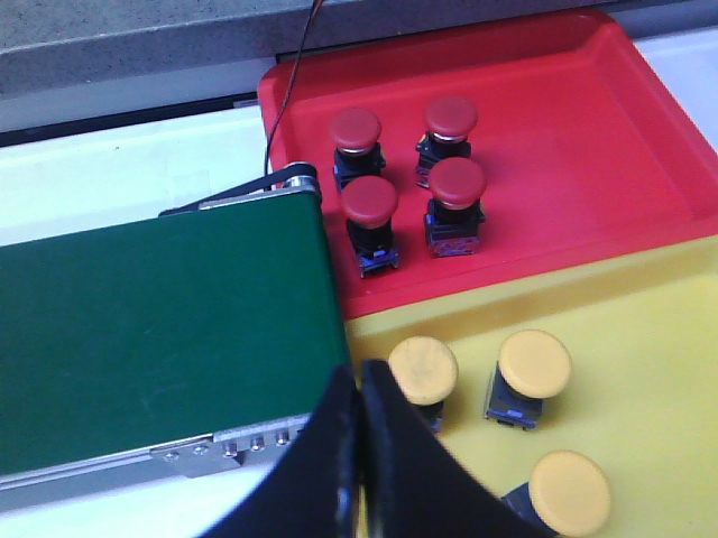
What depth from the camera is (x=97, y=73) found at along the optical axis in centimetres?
44.5

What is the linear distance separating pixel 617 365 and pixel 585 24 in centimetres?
31.5

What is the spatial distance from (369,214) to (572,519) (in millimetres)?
196

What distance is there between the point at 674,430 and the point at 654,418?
0.042ft

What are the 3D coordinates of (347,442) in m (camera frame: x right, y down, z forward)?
(-0.001, 0.028, 0.082)

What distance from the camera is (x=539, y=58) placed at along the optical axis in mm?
522

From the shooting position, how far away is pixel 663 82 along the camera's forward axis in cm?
50.5

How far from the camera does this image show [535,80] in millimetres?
510

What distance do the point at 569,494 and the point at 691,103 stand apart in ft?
1.277

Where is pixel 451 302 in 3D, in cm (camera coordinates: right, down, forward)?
(6.3, 3.0, 36.5)

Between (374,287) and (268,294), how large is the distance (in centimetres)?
9.9

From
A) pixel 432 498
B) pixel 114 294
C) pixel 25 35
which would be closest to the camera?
pixel 432 498

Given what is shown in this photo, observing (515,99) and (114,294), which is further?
(515,99)

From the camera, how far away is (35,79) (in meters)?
0.438

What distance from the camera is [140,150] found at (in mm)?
488

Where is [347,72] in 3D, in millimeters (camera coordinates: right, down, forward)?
(-8, -165, 496)

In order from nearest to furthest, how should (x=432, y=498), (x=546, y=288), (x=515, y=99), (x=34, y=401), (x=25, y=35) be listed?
1. (x=432, y=498)
2. (x=34, y=401)
3. (x=546, y=288)
4. (x=25, y=35)
5. (x=515, y=99)

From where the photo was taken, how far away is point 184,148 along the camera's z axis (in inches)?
19.20

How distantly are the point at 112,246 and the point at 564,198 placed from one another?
0.334 meters

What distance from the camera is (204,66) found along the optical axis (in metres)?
0.469

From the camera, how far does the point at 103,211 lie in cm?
45.6

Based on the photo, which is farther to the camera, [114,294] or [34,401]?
[114,294]

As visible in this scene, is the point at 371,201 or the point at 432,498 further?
the point at 371,201
